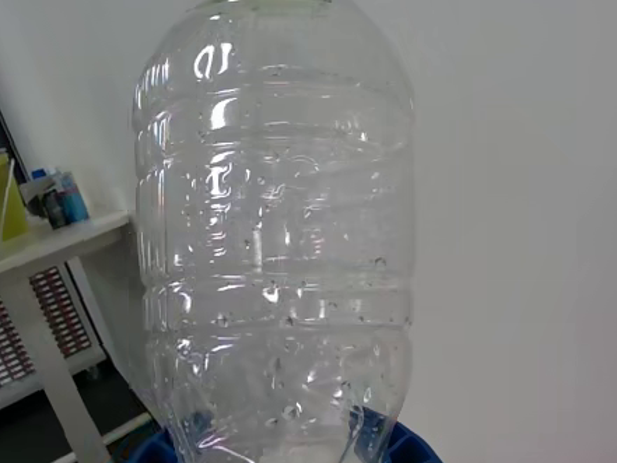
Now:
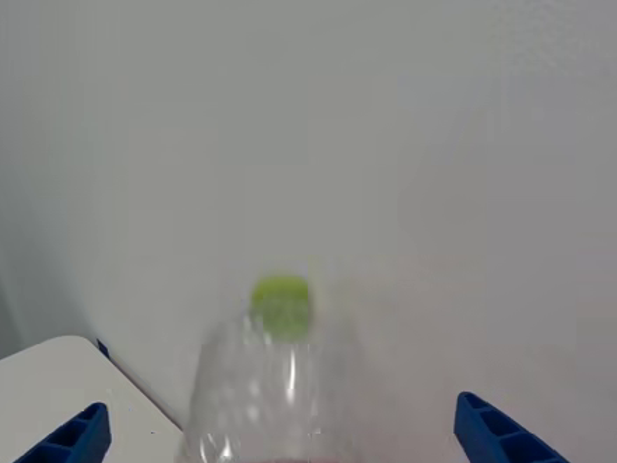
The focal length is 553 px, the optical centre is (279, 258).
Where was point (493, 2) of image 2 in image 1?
[585, 145]
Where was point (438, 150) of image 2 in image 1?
[576, 243]
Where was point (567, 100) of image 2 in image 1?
out of view
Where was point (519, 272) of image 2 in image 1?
out of view
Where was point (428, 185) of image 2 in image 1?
[576, 269]
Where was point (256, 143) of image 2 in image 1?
[438, 258]
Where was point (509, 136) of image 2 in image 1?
out of view
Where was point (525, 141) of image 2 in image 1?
out of view
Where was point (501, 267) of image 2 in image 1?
out of view
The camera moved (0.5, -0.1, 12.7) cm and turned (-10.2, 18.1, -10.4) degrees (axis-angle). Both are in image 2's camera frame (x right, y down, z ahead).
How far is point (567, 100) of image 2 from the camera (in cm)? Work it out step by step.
Same point in image 1: out of view, so can't triangulate
Depth ≈ 19.4 cm
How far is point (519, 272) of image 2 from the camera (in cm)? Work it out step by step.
Same point in image 1: out of view, so can't triangulate
Depth ≈ 23.1 cm
